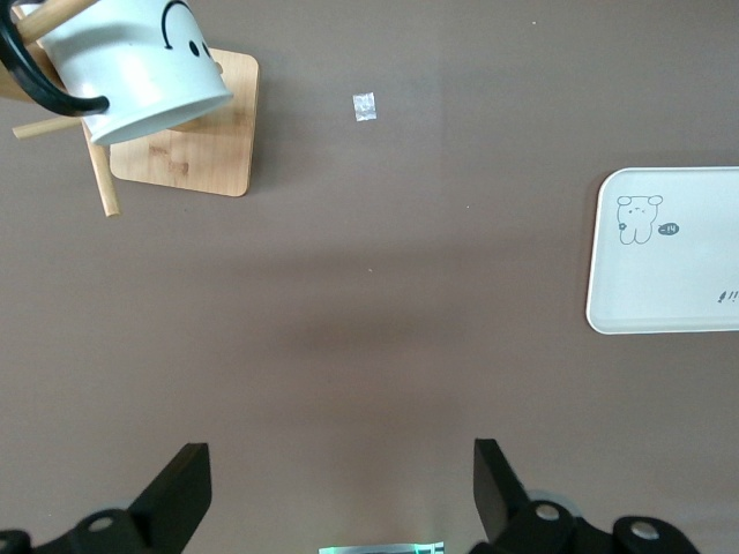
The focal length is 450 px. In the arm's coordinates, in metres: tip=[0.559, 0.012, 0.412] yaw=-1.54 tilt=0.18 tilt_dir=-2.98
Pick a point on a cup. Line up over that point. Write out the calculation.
Cup: pixel (136, 69)
Spot straight below the gripper: (356, 243)
Gap right in the image: about -0.116 m
Gap up in the image: about 0.156 m
Image right, in the arm's axes = (cos(yaw), sin(yaw)) = (cos(-1.54), sin(-1.54)) = (0.031, -1.000)
Image up, in the arm's axes = (-sin(yaw), cos(yaw)) = (1.000, 0.031)
Move = gap right * image right + gap up * image up = -0.116 * (0.031, -1.000) + 0.156 * (1.000, 0.031) = (0.152, 0.121) m
Goal = tip + move = (0.559, 0.012) + (0.152, 0.121) = (0.711, 0.133) m
Length of the move = sqrt(0.152^2 + 0.121^2) = 0.194 m
Lined up already (within 0.02 m)? 0.194 >= 0.02, so no
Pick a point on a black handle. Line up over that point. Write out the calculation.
Black handle: pixel (39, 83)
Spot straight below the gripper: (356, 243)
Gap right in the image: about -0.152 m
Gap up in the image: about 0.145 m
Image right, in the arm's axes = (cos(yaw), sin(yaw)) = (cos(-1.54), sin(-1.54)) = (0.031, -1.000)
Image up, in the arm's axes = (-sin(yaw), cos(yaw)) = (1.000, 0.031)
Move = gap right * image right + gap up * image up = -0.152 * (0.031, -1.000) + 0.145 * (1.000, 0.031) = (0.140, 0.156) m
Goal = tip + move = (0.559, 0.012) + (0.140, 0.156) = (0.699, 0.168) m
Length of the move = sqrt(0.140^2 + 0.156^2) = 0.210 m
Lined up already (within 0.02 m)? 0.210 >= 0.02, so no
